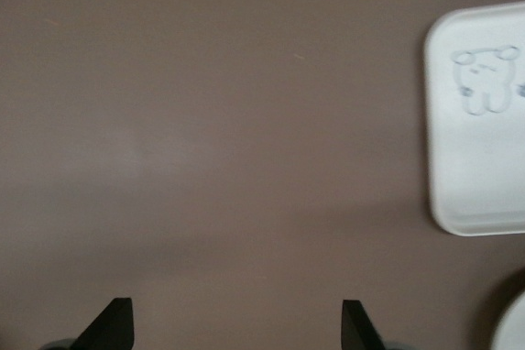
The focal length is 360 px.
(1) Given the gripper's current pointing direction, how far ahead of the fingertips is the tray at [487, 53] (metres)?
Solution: About 0.193 m.
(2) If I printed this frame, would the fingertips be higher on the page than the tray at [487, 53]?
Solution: No.
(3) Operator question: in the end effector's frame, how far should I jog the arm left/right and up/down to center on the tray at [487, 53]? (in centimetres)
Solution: Right 23.1 cm / up 17.5 cm.
